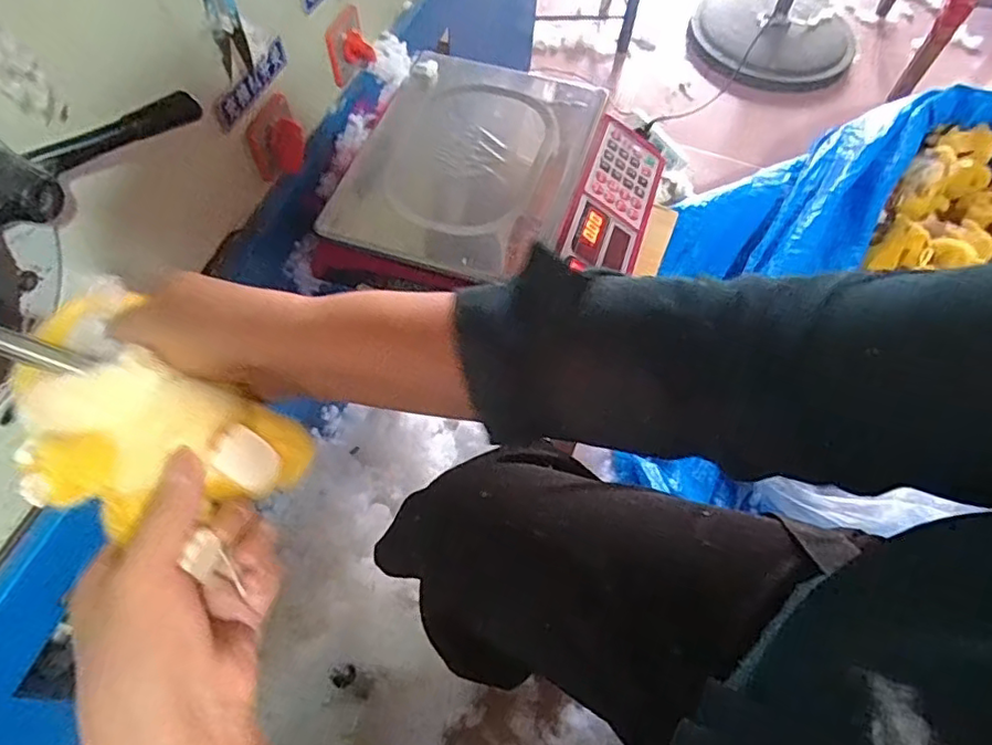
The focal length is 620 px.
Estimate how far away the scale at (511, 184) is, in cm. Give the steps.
Opposite edges: (342, 177), (662, 177)
Actual size: about 34.5 cm
Size in the image = 662 - 342 = 320 px
Distance = focal length * actual size / size in the image = 620 * 34.5 / 320 = 66.8 cm
